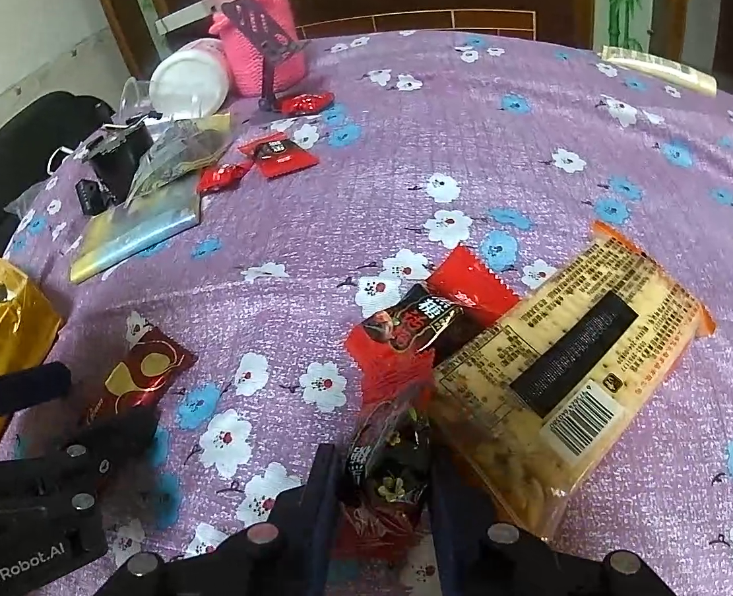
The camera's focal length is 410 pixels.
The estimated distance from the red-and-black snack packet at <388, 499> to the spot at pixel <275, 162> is 22.8 centimeters.
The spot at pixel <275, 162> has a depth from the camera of 25.9 centimeters.
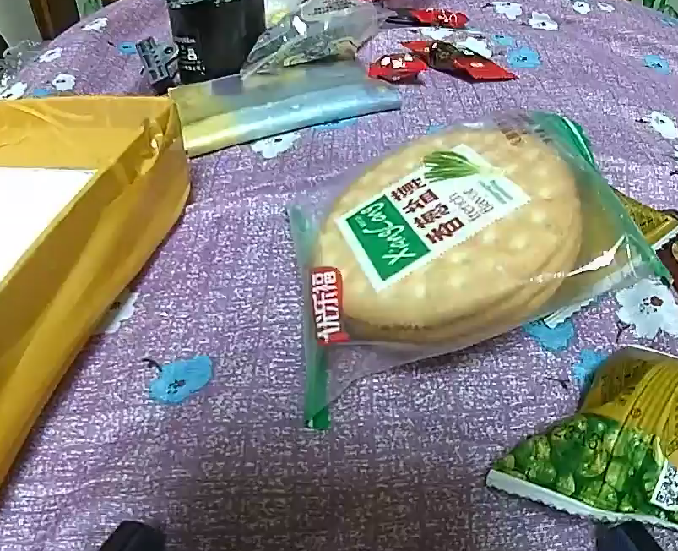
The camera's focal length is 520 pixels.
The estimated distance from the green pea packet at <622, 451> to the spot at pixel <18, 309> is 14.4 centimeters.
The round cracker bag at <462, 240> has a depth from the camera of 12.2 centimeters.
